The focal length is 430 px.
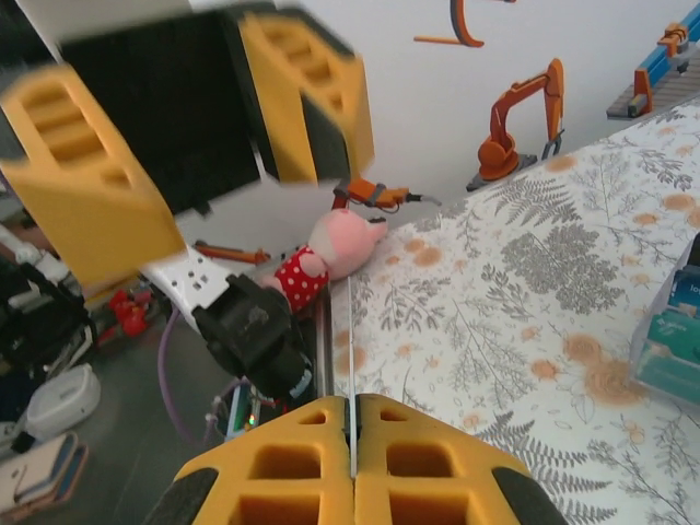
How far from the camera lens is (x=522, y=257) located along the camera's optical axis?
0.510 m

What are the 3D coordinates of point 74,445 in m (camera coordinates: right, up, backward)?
(-0.369, -0.246, -0.570)

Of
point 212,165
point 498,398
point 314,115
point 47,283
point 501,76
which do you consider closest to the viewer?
point 314,115

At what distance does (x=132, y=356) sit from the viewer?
73.1cm

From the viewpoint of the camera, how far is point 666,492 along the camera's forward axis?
28.3 cm

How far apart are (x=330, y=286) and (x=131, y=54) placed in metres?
0.512

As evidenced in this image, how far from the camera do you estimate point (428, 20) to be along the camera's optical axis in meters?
0.594

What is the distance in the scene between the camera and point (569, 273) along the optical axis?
45.9 centimetres

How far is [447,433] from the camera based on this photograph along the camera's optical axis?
7.3 cm

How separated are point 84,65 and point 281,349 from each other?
1.209ft

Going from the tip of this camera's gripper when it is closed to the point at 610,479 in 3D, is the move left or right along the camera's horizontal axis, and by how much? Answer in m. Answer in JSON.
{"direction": "right", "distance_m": 0.183}

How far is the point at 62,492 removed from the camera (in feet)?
1.723

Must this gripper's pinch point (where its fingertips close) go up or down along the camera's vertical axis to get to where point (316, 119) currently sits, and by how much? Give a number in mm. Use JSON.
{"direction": "up", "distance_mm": 75}

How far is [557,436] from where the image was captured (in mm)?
340

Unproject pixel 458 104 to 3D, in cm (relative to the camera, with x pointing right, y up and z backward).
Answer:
(16.6, 24.2, -66.3)

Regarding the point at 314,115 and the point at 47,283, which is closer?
the point at 314,115

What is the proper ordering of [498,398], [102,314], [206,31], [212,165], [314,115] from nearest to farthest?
[314,115]
[206,31]
[212,165]
[498,398]
[102,314]

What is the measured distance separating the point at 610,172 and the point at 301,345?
0.457 metres

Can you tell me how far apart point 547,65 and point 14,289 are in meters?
1.023

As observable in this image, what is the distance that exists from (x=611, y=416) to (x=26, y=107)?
1.303 feet

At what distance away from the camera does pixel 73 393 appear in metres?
0.647

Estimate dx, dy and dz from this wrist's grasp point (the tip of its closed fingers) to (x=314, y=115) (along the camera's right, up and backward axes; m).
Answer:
(-0.011, 0.076, -0.030)

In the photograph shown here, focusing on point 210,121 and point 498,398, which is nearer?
point 210,121

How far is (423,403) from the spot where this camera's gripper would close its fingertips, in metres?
0.348

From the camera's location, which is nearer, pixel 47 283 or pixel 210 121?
pixel 210 121

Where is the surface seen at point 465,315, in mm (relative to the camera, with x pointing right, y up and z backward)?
(127, -60, -480)

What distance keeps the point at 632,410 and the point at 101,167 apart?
38.5 cm
